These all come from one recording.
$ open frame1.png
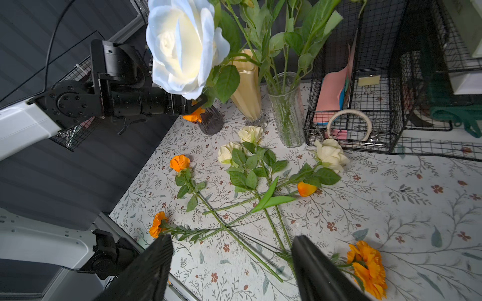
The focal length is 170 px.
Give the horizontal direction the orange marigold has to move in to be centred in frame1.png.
Left
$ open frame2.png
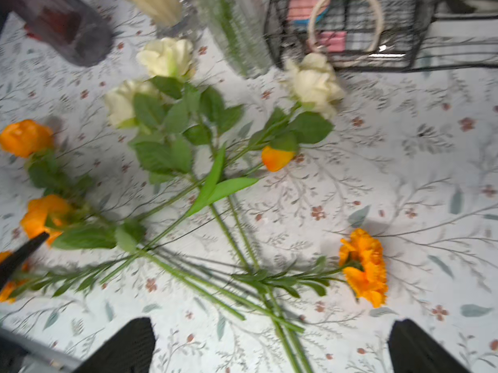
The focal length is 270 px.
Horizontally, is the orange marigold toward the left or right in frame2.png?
Right
